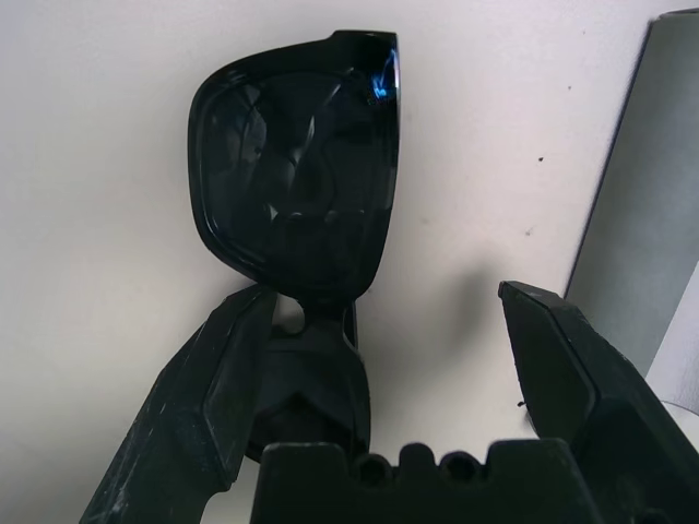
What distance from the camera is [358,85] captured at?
10.0 centimetres

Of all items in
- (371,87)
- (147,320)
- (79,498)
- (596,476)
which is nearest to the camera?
(596,476)

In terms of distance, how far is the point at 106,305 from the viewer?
12.7 cm

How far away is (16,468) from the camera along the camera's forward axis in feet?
0.475

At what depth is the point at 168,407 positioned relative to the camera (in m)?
0.074

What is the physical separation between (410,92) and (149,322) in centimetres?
10.3

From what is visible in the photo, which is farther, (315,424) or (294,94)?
(315,424)

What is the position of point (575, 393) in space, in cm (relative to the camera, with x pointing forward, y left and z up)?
(8.2, -4.4, -2.5)

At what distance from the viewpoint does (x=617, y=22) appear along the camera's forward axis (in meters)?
0.122

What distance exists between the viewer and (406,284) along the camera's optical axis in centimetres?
14.5

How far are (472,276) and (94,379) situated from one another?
129mm

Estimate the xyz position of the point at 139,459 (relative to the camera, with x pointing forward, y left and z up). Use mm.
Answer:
(65, 31, -30)

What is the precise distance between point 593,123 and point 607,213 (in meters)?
0.029

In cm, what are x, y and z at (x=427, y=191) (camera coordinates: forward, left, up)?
(13.2, -2.6, 2.2)

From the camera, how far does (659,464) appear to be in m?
0.066

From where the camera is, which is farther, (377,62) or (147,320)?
(147,320)

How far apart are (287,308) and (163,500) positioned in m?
0.070

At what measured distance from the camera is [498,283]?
0.502 feet

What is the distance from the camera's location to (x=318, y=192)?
10.9 cm

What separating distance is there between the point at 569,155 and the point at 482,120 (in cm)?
3.4

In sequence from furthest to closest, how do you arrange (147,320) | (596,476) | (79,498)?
(79,498), (147,320), (596,476)

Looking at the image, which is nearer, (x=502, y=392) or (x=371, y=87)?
(x=371, y=87)

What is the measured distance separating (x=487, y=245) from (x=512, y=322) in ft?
0.123
